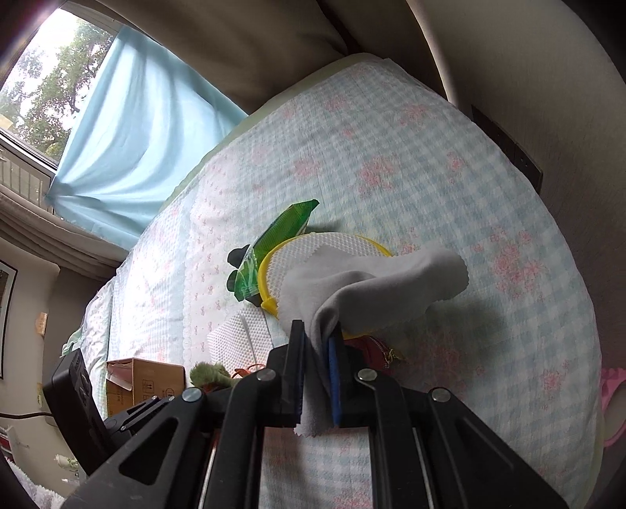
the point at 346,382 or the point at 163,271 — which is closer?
the point at 346,382

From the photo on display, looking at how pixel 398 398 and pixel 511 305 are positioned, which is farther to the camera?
pixel 511 305

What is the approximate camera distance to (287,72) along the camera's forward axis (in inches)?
18.86

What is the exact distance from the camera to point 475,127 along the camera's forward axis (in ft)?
0.59

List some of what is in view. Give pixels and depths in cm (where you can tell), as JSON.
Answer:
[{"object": "grey cloth", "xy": [384, 289], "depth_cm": 11.7}, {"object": "beige headboard", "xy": [273, 46]}, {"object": "blue curtain", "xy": [129, 129], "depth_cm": 64.9}]

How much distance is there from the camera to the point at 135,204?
1.01m

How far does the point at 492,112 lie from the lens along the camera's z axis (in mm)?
317

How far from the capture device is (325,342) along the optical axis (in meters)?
0.10

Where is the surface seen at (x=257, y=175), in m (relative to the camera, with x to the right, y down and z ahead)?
(-0.100, -0.162, 0.393)

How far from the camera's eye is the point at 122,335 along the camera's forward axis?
683 mm

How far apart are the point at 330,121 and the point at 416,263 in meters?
0.31

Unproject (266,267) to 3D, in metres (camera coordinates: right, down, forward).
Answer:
(-0.037, 0.000, 0.183)

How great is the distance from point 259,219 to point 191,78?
739mm

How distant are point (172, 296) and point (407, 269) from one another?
1.634 feet

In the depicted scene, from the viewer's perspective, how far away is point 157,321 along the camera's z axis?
1.576 ft

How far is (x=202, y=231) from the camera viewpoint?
452mm

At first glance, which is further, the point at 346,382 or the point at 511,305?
the point at 511,305

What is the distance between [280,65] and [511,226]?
631 millimetres
